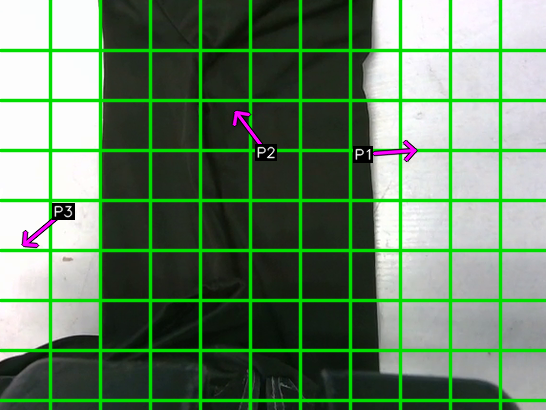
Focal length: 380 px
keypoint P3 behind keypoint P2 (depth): 55 millimetres
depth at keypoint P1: 229 millimetres
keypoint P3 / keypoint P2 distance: 227 millimetres
